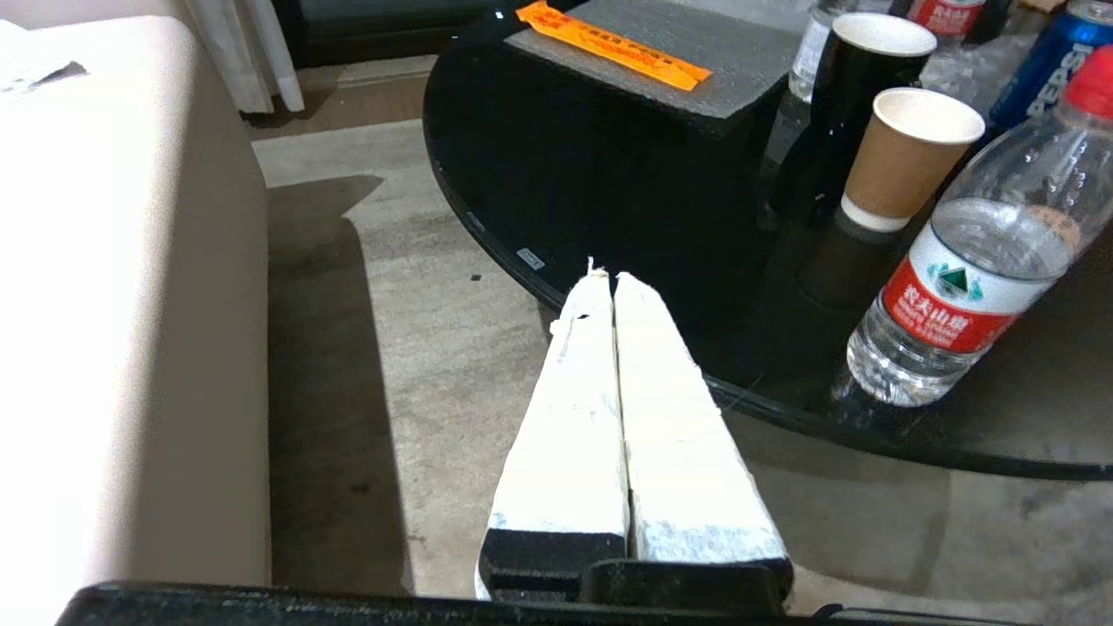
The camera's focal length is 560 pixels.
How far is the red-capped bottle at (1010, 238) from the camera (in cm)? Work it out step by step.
Physical span ≈ 6.6 cm
Edges: (953, 182), (1054, 281)
Span in the image = sqrt((1054 - 953)^2 + (281 - 182)^2) = 141 px
Distance = focal length * physical span / span in the image = 560 * 6.6 / 141 = 26.2 cm
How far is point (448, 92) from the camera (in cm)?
60.7
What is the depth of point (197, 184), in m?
0.561
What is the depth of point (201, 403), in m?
0.458
